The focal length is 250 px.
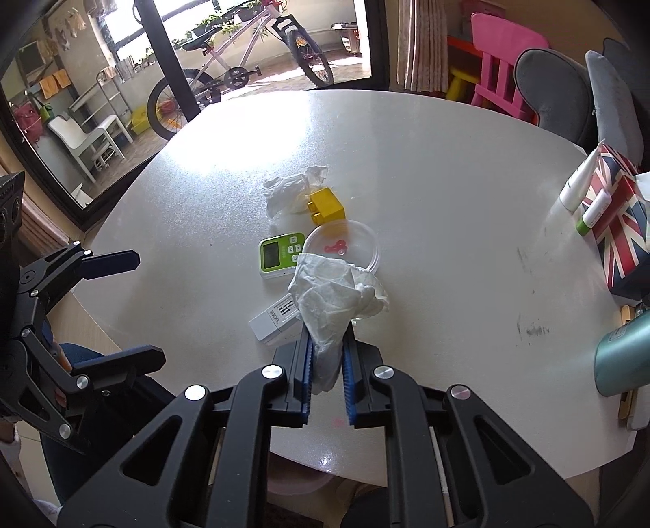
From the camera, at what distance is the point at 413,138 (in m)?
0.289

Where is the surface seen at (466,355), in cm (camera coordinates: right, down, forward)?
(10.5, 6.9, 15.6)

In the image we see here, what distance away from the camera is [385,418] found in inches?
2.62

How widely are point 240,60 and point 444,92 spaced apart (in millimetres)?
1209

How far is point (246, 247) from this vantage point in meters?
0.238

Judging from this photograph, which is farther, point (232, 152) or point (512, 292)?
point (232, 152)

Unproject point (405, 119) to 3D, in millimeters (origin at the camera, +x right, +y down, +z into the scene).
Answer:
(120, -216, 317)

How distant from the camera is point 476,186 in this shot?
234 mm

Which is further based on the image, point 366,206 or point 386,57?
point 386,57

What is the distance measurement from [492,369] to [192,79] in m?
1.710

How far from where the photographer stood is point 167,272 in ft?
0.790

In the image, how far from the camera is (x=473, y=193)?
0.230m

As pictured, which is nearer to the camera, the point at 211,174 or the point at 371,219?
the point at 371,219

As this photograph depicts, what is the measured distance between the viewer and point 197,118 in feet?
1.537

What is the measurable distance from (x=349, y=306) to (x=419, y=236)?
14.0 centimetres

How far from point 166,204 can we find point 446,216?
0.362 metres

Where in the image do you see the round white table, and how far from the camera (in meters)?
(447, 203), 0.228 meters

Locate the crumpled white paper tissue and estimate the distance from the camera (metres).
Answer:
[333, 301], 0.103 metres

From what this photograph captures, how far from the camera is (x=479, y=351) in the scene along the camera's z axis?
0.155 metres
